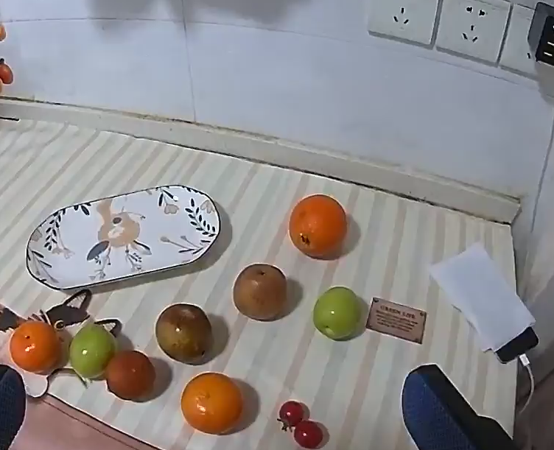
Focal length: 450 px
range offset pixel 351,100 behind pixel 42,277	9.7 cm
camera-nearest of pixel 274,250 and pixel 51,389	pixel 51,389
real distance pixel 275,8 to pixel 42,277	48.0 cm
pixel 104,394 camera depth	46.5 cm
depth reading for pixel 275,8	57.1 cm
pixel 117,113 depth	78.2 cm
